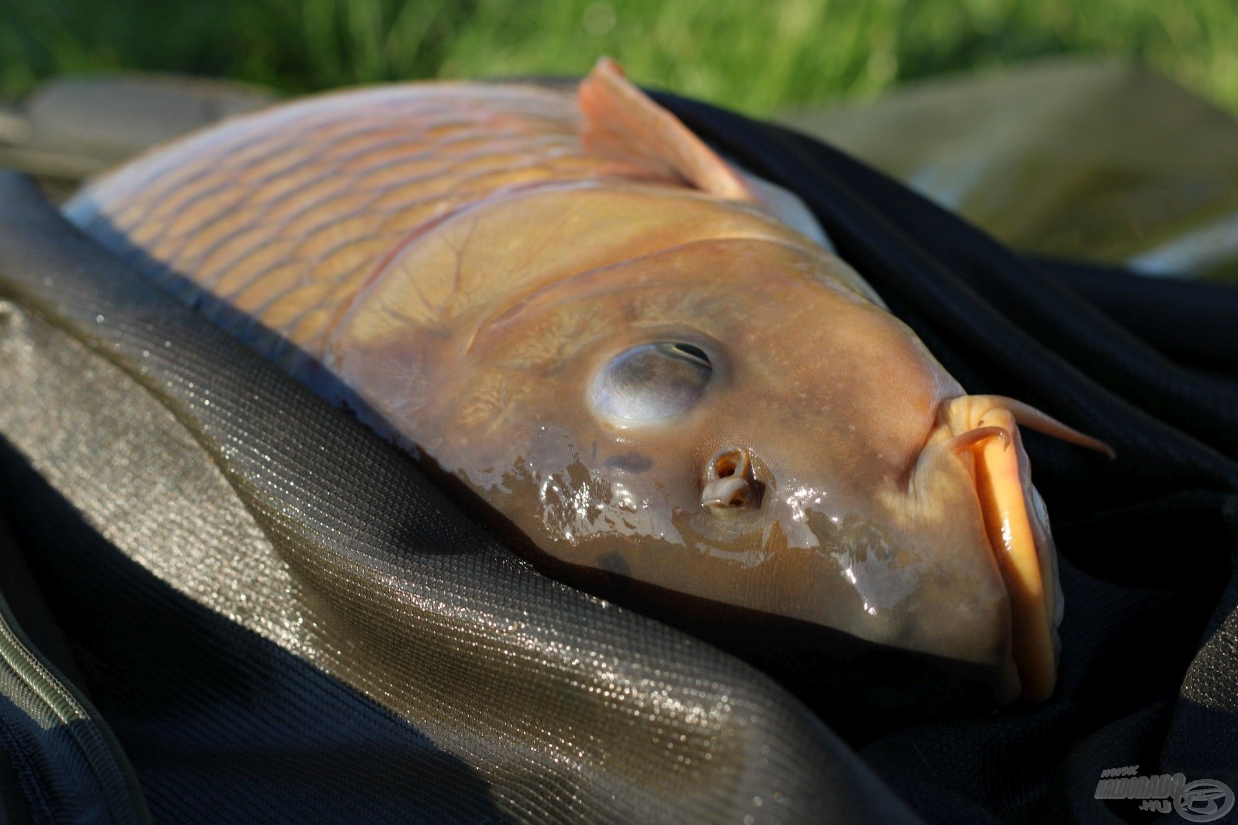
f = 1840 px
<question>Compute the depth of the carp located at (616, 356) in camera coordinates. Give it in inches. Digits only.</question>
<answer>13.4</answer>
